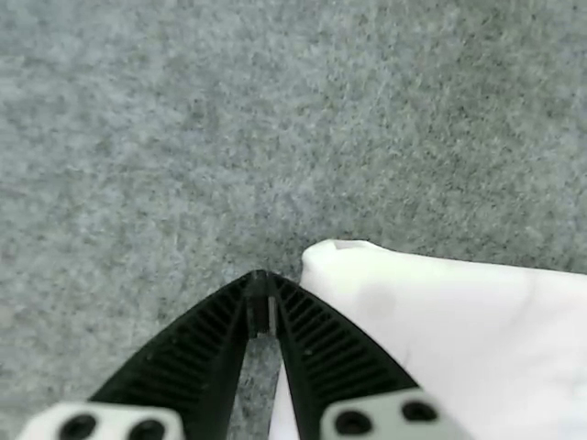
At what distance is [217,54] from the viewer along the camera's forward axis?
12.3cm

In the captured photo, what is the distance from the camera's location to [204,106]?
0.405ft

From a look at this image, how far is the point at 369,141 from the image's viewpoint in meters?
0.131

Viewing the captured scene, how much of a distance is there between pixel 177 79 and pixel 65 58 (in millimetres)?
31

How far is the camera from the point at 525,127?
13.8 cm

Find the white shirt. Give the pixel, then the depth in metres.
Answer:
(440,321), 0.129 metres

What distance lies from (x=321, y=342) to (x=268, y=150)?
2.36 inches

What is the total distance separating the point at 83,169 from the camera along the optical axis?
0.121 metres

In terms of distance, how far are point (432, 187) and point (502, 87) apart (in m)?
0.040

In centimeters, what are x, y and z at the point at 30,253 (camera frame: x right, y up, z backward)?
(-7.3, -1.1, -12.1)

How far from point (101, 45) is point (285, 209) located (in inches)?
2.79

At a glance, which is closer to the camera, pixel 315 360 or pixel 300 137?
pixel 315 360

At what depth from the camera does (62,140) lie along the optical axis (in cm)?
12.0

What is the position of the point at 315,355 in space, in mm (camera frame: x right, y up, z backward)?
(7, -31, -91)

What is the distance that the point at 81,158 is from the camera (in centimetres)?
12.0

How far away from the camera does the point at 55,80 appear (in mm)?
118

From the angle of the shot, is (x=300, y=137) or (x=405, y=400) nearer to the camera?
(x=405, y=400)

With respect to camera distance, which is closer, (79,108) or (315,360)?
(315,360)
